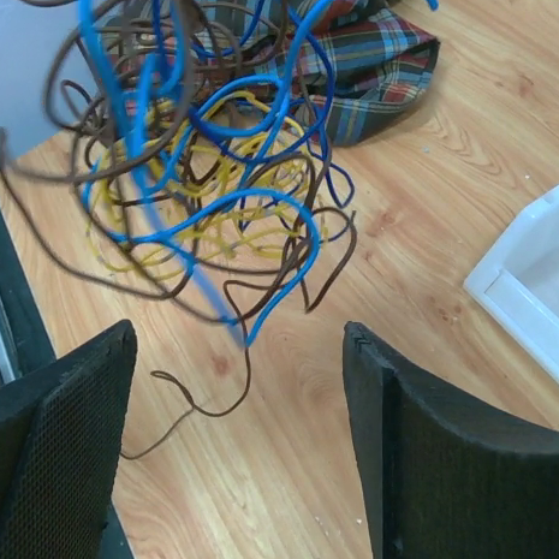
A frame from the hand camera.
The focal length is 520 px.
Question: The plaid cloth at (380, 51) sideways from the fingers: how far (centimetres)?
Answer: 10.7 cm to the right

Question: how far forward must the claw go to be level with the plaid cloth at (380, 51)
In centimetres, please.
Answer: 34.4 cm

